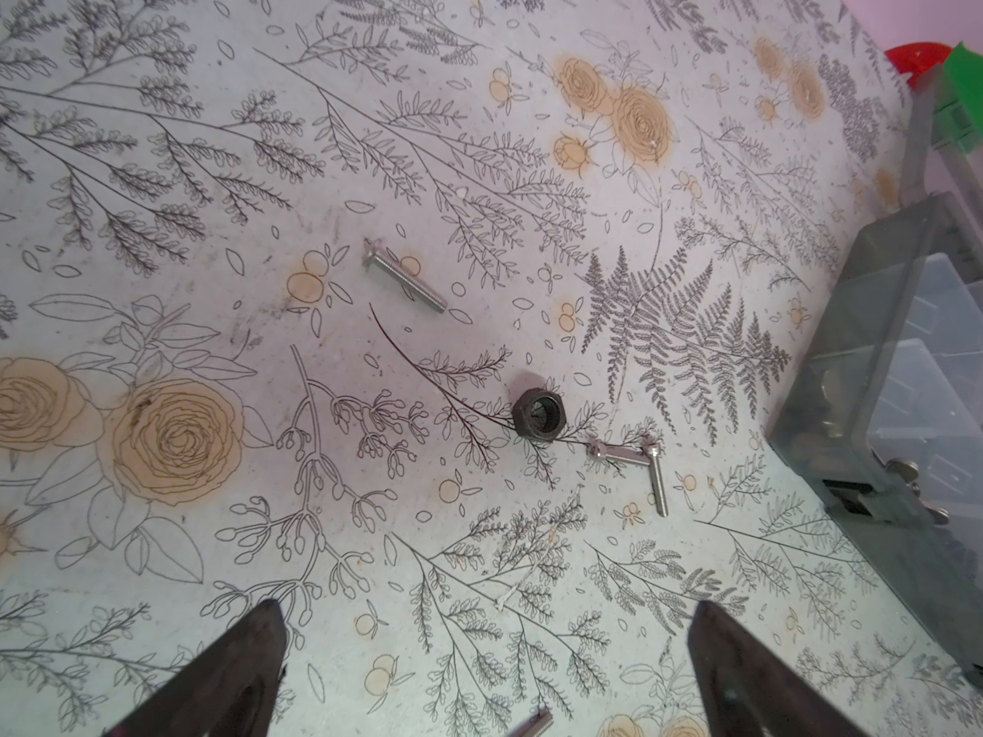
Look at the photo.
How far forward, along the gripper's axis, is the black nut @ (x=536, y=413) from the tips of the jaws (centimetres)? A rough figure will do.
Approx. 10 centimetres.
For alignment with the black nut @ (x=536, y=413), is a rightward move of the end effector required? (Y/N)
Y.
